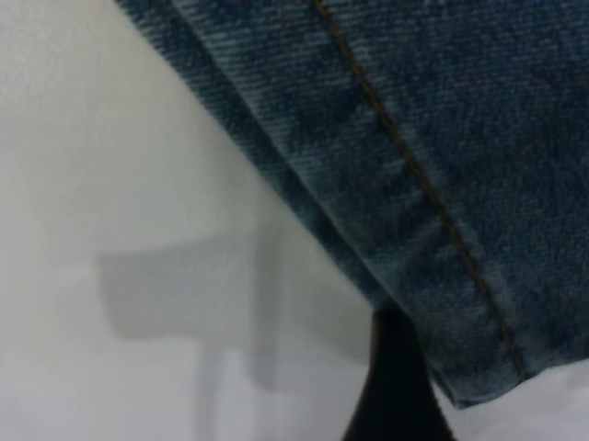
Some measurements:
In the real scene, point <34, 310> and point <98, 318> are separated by 12 mm, point to point.
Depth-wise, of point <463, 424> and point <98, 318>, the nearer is point <98, 318>.
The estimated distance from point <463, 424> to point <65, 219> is 103 mm.
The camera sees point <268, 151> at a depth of 92 mm.
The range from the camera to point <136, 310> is 111 mm.
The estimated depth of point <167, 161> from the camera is 93 mm.
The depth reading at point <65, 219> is 98 mm.
